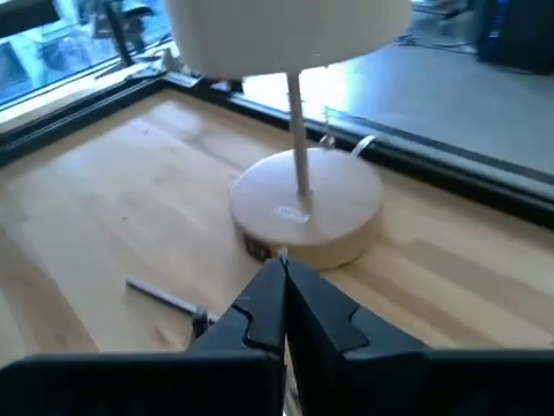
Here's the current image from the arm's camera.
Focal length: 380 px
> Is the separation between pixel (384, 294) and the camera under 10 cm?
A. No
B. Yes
A
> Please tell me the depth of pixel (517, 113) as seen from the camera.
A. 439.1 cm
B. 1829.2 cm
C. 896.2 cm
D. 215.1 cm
D
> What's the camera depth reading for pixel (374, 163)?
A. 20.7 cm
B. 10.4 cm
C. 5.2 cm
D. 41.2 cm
D
